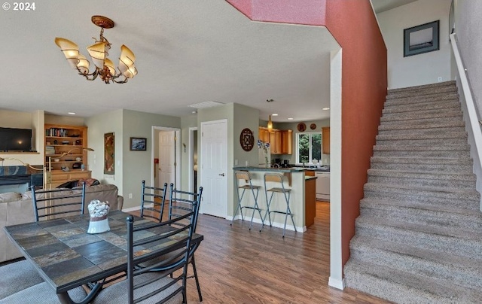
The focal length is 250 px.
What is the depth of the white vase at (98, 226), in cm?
179.1
